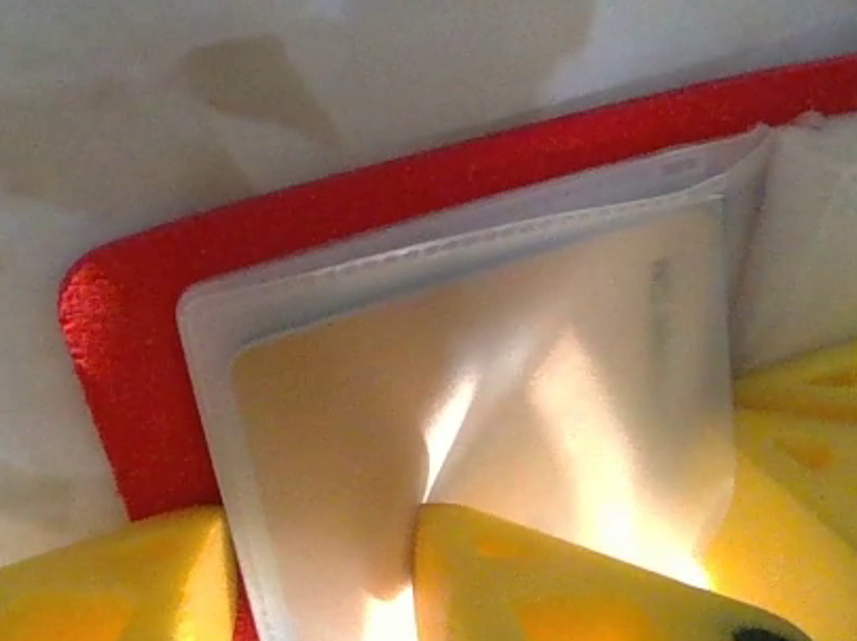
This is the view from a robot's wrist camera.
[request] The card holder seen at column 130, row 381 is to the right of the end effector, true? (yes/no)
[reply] no
